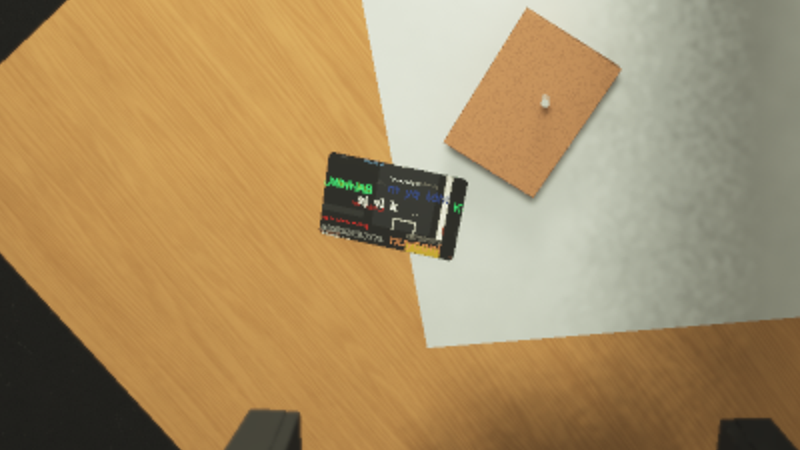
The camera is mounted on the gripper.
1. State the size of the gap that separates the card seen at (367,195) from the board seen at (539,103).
1.8 cm
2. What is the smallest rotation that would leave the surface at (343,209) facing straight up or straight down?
0°
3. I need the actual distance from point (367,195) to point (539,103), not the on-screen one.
12.1 cm
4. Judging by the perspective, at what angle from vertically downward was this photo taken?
23°
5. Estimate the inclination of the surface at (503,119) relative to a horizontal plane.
0°
